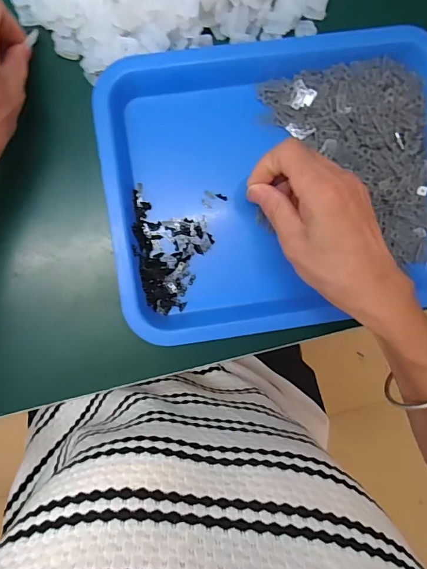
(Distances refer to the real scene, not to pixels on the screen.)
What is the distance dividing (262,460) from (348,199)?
17.4 centimetres

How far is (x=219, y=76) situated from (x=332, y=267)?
18.7cm

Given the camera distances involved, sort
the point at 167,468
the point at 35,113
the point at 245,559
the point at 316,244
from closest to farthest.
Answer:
the point at 245,559
the point at 167,468
the point at 316,244
the point at 35,113

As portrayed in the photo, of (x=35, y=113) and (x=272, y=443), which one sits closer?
(x=272, y=443)

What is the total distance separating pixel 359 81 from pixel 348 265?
172 millimetres

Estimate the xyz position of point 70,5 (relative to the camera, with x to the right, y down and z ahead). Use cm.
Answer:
(-10.8, -21.1, 29.2)

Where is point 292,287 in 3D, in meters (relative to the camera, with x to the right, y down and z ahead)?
(0.065, 0.003, 0.333)

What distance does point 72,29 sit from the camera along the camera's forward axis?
1.000 ft

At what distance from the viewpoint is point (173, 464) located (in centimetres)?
24.5

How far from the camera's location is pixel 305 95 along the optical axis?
0.330 m

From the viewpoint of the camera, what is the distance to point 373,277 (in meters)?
0.263

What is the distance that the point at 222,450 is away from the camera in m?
0.265

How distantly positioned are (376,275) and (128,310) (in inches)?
6.98

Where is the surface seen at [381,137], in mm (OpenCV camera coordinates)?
(134, -118, 326)

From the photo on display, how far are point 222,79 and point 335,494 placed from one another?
315 mm

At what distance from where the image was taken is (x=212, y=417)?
1.020 feet

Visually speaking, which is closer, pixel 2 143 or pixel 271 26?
pixel 2 143

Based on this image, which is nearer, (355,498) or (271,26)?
(355,498)

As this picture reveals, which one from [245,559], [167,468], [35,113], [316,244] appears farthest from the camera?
[35,113]

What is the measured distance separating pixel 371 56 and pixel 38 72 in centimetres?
27.5

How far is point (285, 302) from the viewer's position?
1.092 feet

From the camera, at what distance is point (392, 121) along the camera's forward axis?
33.0 centimetres

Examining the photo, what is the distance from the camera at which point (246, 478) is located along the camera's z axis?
0.244 m
